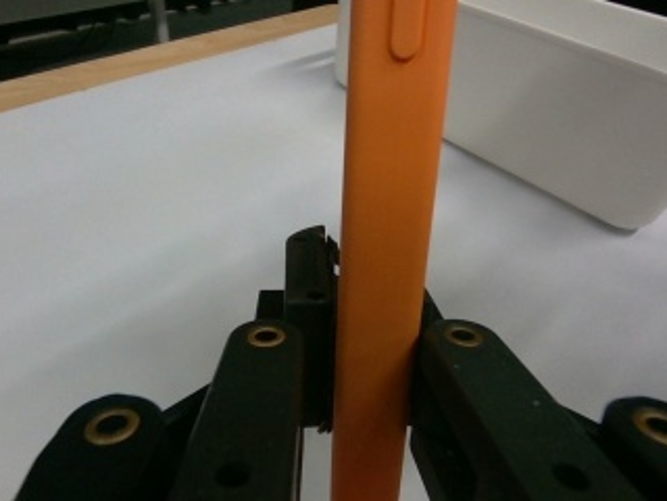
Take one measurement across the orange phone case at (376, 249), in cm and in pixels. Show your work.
Real size ≈ 1.3 cm
Edge pixels: (342, 247), (425, 252)
Size in the image = √((425 - 342)² + (252 - 247)²) = 83 px
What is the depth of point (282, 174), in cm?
30.3
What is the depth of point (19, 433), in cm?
17.4
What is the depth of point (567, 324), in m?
0.229
